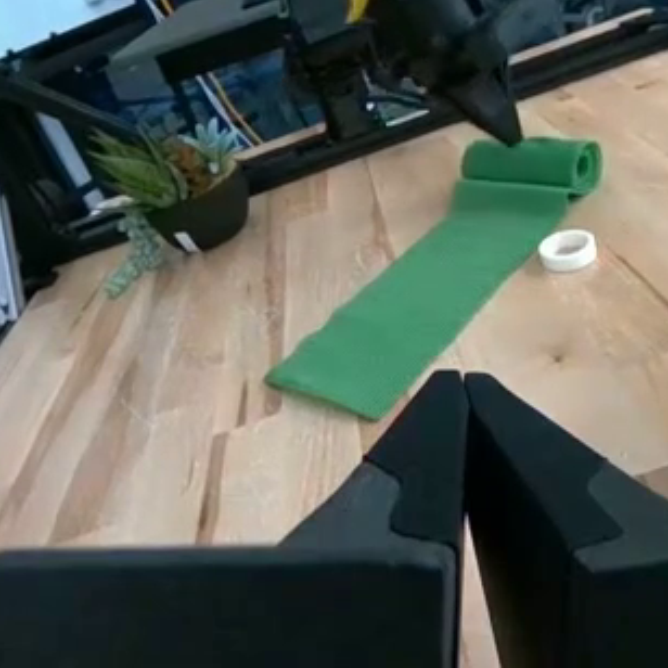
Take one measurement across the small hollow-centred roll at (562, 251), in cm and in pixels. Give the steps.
Real size ≈ 3.5 cm
Endpoints: (538, 251), (595, 251)
Size in the image = 595 - 538 = 57 px
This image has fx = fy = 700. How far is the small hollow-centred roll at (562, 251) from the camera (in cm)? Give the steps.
Depth = focal length · real size / size in the image = 700 · 3.5 / 57 = 43.0 cm
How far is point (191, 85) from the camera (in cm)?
108.0
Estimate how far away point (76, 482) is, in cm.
40.6
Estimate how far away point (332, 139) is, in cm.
75.4
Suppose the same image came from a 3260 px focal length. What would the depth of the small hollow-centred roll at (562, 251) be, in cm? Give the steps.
Depth = focal length · real size / size in the image = 3260 · 3.5 / 57 = 200.2 cm
